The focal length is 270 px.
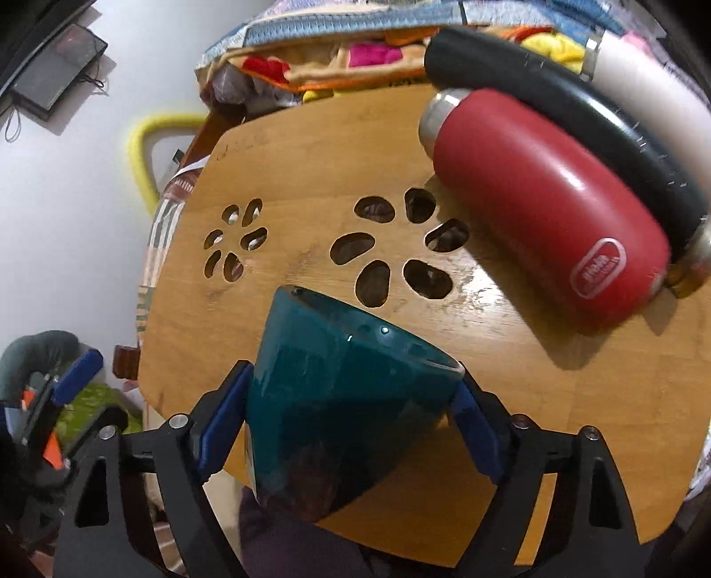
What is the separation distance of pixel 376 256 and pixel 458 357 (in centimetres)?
6.7

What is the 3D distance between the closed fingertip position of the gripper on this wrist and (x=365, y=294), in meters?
0.040

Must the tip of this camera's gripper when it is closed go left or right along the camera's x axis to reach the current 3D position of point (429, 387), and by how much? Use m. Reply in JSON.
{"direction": "right", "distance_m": 0.024}

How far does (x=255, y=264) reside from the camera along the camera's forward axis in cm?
18.1

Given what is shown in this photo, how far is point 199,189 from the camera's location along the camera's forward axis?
0.827 feet

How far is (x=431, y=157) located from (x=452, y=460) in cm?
14.2

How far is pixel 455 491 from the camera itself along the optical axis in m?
0.098

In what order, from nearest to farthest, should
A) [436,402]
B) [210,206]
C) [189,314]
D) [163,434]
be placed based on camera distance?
[163,434], [436,402], [189,314], [210,206]

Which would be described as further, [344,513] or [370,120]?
[370,120]

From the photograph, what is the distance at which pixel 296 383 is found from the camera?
0.074 meters

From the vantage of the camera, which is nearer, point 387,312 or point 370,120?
point 387,312

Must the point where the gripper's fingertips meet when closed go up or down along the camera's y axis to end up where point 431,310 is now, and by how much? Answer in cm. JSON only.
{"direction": "up", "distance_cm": 2.9}

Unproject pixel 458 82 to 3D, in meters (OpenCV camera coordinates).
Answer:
(0.065, -0.124, 0.115)

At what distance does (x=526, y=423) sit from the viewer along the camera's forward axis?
6.6 cm

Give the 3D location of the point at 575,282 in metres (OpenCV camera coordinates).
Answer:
(0.072, -0.004, 0.064)

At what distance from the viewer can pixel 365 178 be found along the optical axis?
0.164m

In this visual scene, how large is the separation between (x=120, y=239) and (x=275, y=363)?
3.909ft

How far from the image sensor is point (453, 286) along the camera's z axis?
12.5 cm

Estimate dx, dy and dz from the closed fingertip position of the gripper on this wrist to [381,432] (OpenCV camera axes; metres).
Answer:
(0.009, 0.005, -0.054)

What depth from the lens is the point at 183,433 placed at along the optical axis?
0.207ft

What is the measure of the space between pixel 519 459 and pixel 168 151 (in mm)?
1421

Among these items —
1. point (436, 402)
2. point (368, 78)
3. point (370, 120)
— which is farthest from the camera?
point (368, 78)

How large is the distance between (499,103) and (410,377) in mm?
105

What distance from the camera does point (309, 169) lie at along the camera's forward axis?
187 mm

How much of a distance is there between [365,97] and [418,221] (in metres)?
0.137

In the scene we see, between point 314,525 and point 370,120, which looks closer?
point 314,525

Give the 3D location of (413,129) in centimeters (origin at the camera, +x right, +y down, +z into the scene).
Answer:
(4.6, -11.4, 16.1)
